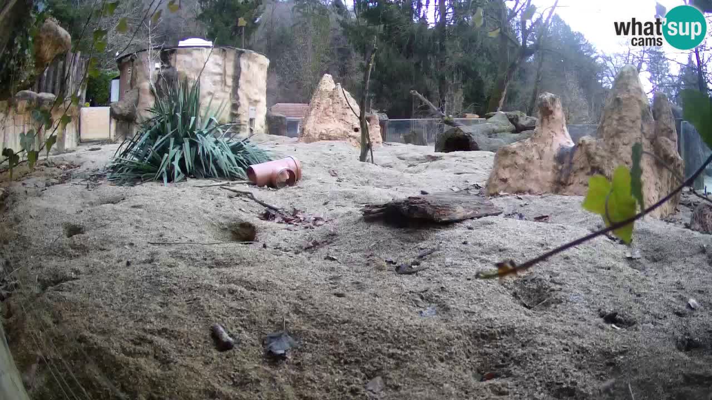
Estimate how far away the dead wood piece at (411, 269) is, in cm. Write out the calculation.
Edges: (395, 268), (427, 268)
Real size ~ 13.9 cm
Apparent size = 427 - 395 = 32 px
Focal length ~ 550 px
Depth = focal length * real size / apparent size = 550 * 13.9 / 32 = 238.9 cm
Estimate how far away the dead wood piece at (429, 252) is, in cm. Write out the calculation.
Edges: (417, 257), (440, 246)
Real size ~ 12.2 cm
Apparent size = sqrt((440 - 417)**2 + (257 - 246)**2) = 25 px
Depth = focal length * real size / apparent size = 550 * 12.2 / 25 = 268.4 cm
